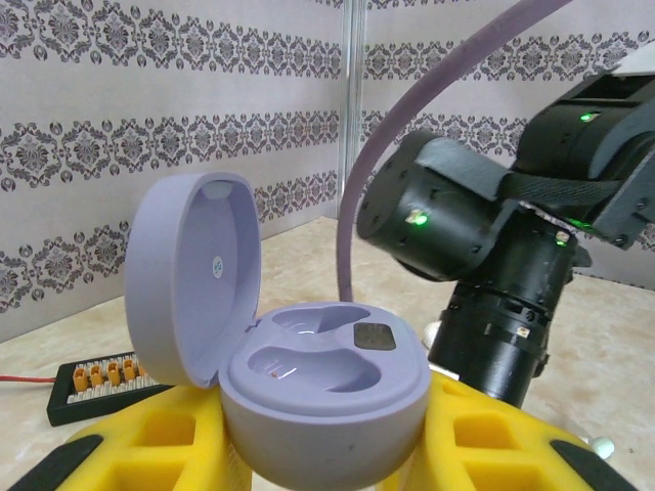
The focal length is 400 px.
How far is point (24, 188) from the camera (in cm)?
44.6
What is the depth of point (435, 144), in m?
0.198
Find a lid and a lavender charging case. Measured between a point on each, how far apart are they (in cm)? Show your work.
Lid: pixel (194, 248), depth ≈ 9.1 cm
Lavender charging case: pixel (340, 381), depth ≈ 8.0 cm
Gap in the image plane ≈ 4.2 cm
Depth gap = 9.1 - 8.0 = 1.1 cm
Distance = √(gap in the image plane² + depth gap²) = √(4.2² + 1.1²) = 4.3 cm
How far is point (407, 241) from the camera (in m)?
0.204
